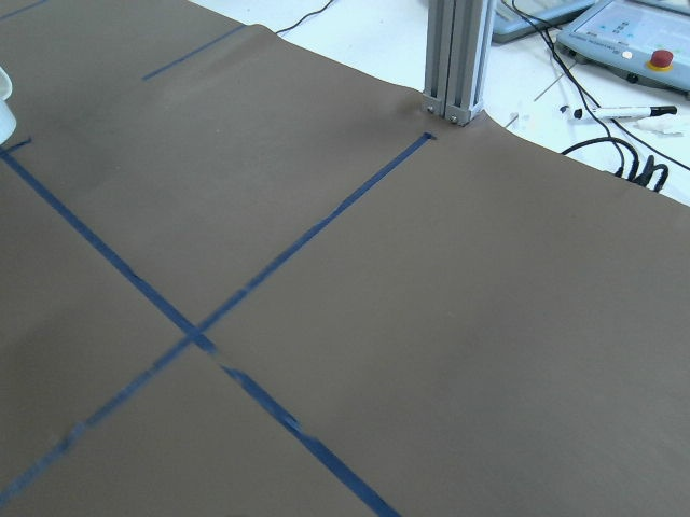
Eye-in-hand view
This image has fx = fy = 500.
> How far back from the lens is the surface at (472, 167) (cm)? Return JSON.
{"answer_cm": 54.1}
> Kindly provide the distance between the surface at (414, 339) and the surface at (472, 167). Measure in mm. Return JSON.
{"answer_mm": 226}
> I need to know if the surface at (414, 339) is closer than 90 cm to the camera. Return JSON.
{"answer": true}
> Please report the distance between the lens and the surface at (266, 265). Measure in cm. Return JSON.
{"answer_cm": 47.4}
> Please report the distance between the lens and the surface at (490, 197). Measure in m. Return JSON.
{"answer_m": 0.510}
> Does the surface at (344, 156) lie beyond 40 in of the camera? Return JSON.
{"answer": false}
